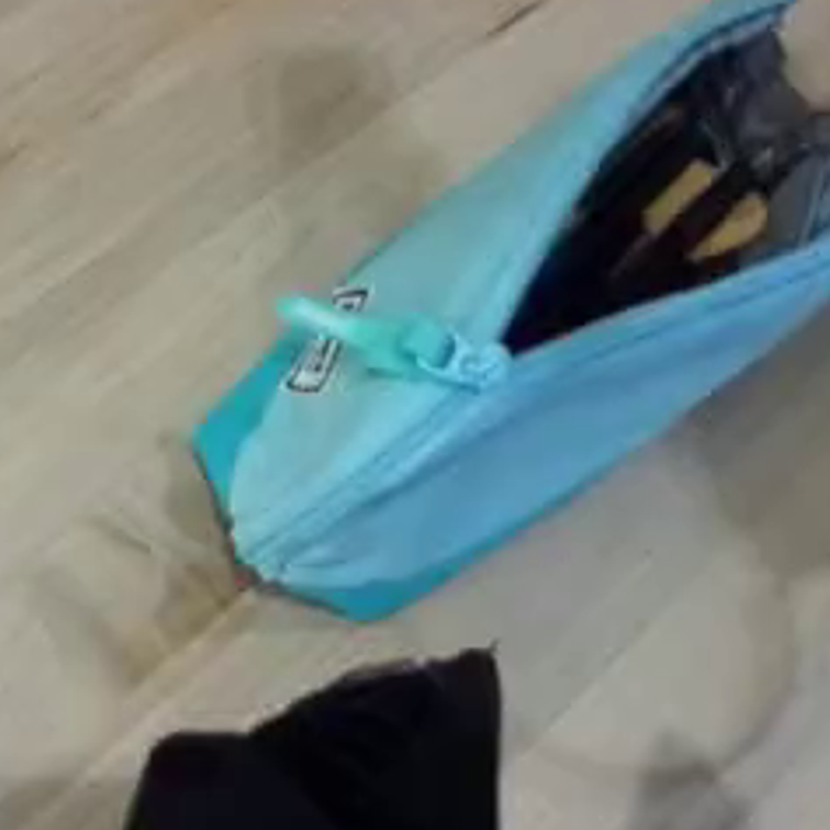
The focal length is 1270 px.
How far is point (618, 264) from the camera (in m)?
0.394
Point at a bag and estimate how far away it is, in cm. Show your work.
Position in the image: (667, 225)
Edges: (459, 188), (640, 441)
Size in the image = √((640 − 459)² + (441 − 188)²) = 311 px
Real size ≈ 9.0 cm
Distance = focal length × real size / size in the image = 1270 × 9.0 / 311 = 36.8 cm
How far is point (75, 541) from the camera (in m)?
0.363
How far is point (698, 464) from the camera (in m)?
0.422
